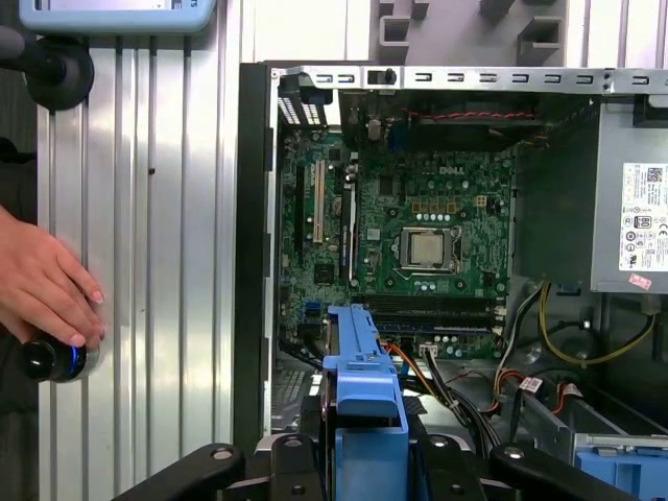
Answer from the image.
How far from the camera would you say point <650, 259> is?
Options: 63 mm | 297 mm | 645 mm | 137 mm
297 mm
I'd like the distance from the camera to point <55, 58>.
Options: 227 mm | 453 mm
453 mm
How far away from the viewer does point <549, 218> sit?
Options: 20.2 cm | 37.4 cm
37.4 cm
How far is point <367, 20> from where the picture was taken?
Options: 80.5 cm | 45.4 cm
45.4 cm
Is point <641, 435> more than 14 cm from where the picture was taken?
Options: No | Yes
Yes
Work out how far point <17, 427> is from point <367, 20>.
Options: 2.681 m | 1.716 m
1.716 m
